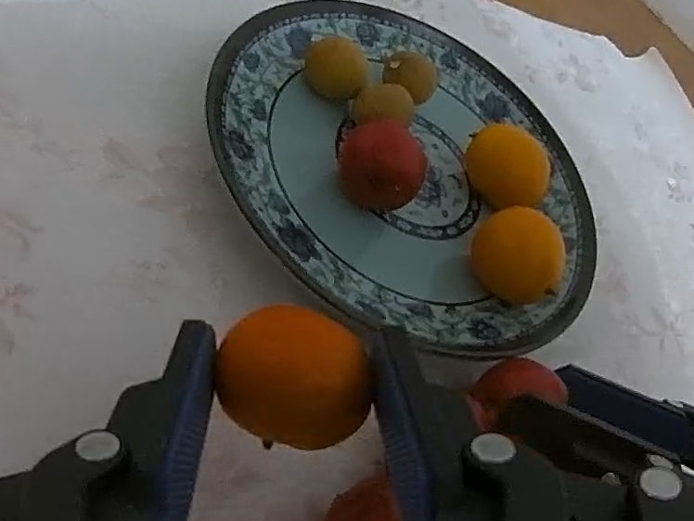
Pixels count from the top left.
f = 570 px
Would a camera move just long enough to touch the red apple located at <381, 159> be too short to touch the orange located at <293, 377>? No
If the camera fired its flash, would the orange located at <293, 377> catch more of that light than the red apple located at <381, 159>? Yes
